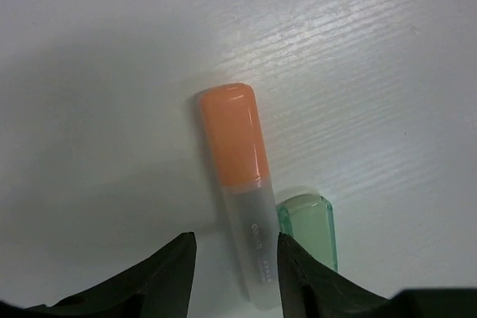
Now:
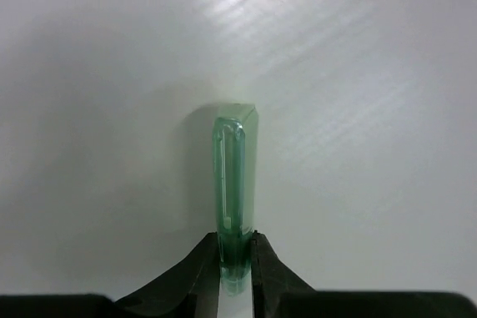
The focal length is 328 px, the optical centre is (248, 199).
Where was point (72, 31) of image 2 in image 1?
[287, 154]
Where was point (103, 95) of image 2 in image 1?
[291, 196]
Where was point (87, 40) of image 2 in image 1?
[295, 161]
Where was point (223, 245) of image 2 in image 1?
moved
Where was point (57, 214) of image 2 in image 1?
[226, 271]
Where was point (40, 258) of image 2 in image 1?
[200, 302]
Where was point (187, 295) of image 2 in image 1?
on the gripper
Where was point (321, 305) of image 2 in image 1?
on the gripper
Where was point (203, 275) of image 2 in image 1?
on the gripper
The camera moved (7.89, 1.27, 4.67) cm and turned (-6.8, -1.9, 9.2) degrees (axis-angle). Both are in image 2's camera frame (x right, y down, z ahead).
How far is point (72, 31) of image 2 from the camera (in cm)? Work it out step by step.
Match in image 1: (287, 154)
Lens distortion: small
With the camera's turn undone = (287, 154) rotated by (6.8, 1.9, -9.2) degrees = (288, 107)
Parallax in x = 288 − 72 = 216 px
Pixels from centre = 288 − 248 = 40 px
Depth = (focal length × move right − pixels from centre × move ahead) / parallax = (328 × 7.89 − 40 × 4.67) / 216 = (2587.92 − 186.8) / 216 = 2401.12 / 216 = 11.1 cm
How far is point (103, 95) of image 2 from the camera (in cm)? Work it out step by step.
Match in image 1: (291, 196)
Lens distortion: small
With the camera's turn undone = (291, 196) rotated by (6.8, 1.9, -9.2) degrees = (298, 149)
Parallax in x = 298 − 103 = 195 px
Pixels from centre = 298 − 248 = 50 px
Depth = (focal length × move right − pixels from centre × move ahead) / parallax = (328 × 7.89 − 50 × 4.67) / 195 = (2587.92 − 233.5) / 195 = 2354.42 / 195 = 12.1 cm
